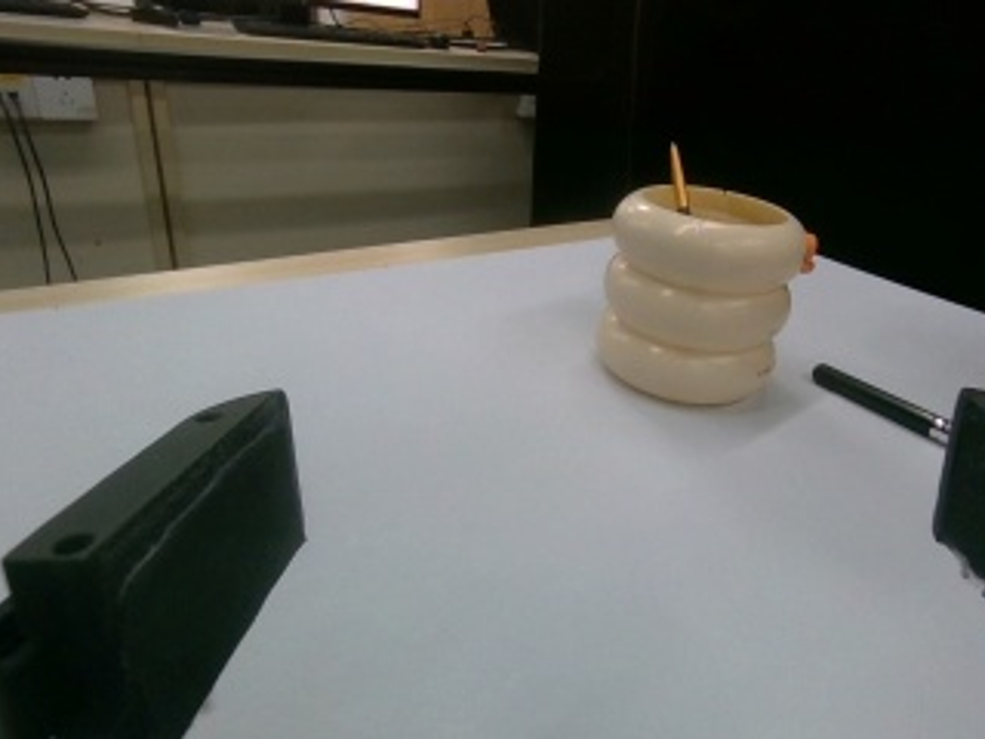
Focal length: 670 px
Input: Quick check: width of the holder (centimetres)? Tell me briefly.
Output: The estimated width of the holder is 9.7 cm.
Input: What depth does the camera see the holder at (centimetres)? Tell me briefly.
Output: The holder appears at a camera distance of 33.2 cm.
